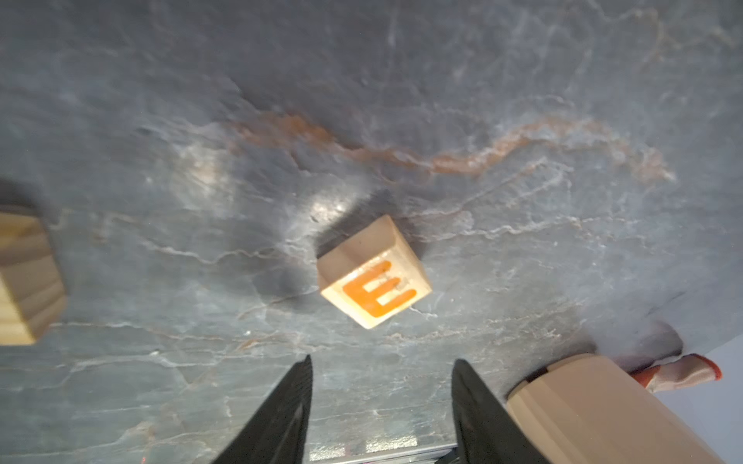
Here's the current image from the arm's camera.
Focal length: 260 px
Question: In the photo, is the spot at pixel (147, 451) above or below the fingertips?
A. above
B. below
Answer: B

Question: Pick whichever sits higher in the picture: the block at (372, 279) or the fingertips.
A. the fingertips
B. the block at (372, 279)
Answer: B

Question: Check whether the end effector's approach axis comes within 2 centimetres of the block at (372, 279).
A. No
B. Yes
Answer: A

